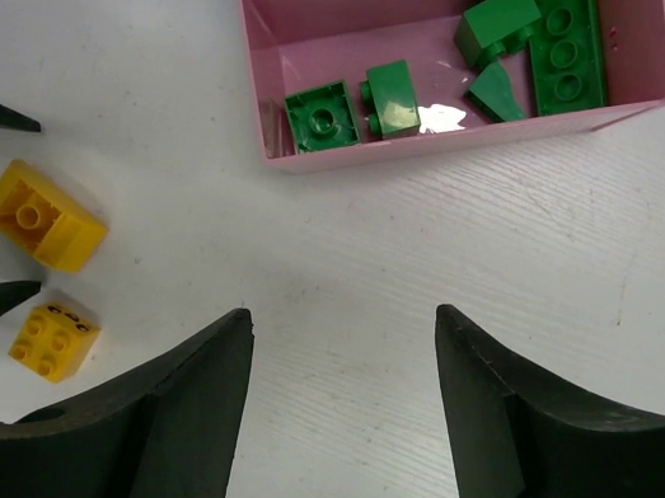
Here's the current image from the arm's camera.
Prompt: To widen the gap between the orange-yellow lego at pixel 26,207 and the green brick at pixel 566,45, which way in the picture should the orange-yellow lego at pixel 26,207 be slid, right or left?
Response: Left

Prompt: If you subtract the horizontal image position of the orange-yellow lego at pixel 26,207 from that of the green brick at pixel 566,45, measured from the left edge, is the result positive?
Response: Yes

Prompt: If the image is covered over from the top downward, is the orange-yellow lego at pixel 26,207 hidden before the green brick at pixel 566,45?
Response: No

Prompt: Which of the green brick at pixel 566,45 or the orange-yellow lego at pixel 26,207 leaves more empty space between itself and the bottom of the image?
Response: The green brick

